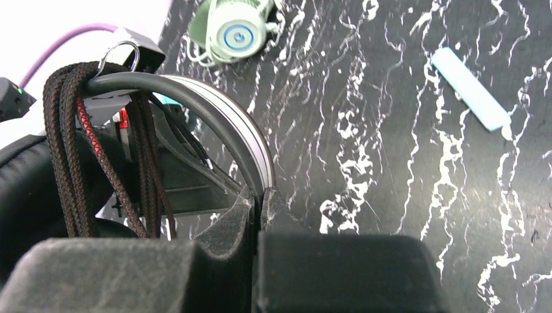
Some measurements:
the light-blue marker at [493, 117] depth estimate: 12.1 in
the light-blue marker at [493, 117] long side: 4.8 in
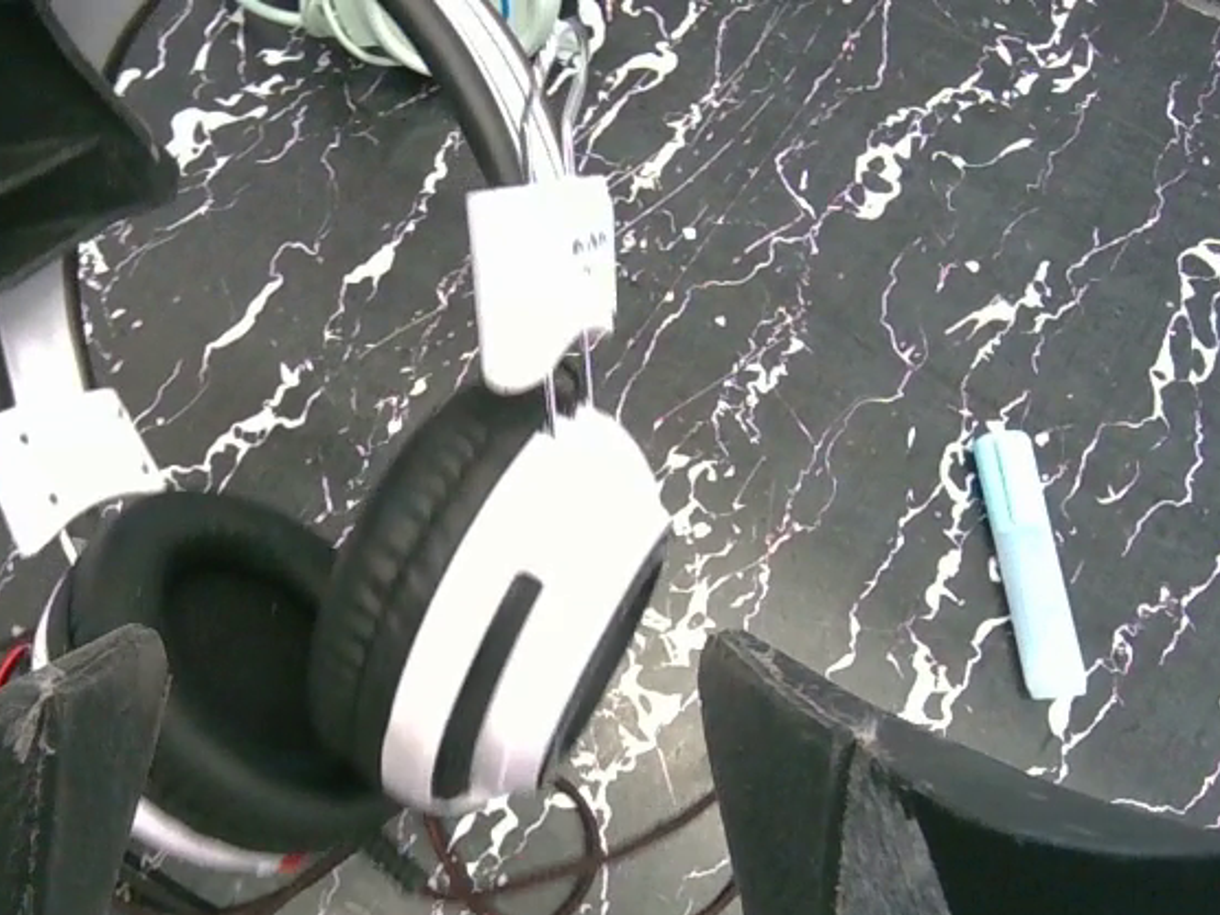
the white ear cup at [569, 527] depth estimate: 7.3 in
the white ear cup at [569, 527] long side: 3.5 in
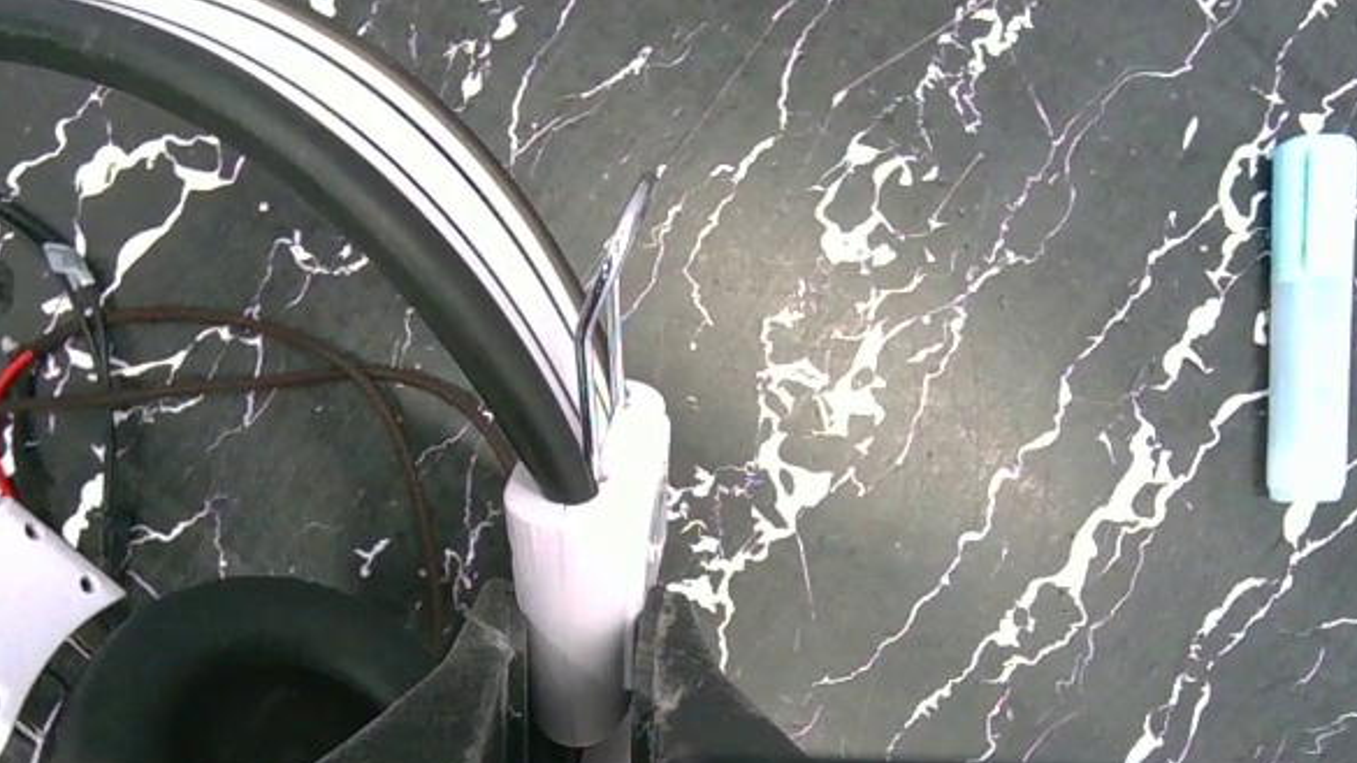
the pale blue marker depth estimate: 12.7 in
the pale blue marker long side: 4.6 in
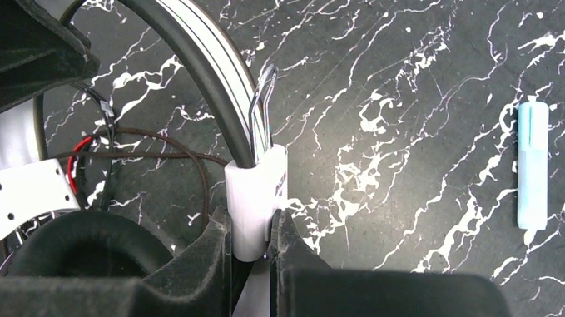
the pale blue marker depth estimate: 12.8 in
